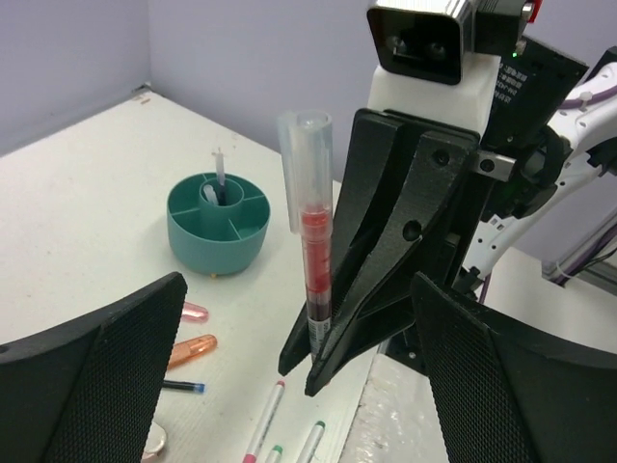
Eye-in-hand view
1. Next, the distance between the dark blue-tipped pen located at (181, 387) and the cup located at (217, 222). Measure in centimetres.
about 21.8 centimetres
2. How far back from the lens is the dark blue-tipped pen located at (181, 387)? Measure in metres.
about 0.449 metres
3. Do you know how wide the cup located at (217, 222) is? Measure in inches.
about 6.3 inches
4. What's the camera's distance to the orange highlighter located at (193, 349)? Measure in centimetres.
about 47.8 centimetres
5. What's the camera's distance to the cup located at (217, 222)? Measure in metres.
about 0.531 metres
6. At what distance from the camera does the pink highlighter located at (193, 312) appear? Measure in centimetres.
about 51.6 centimetres
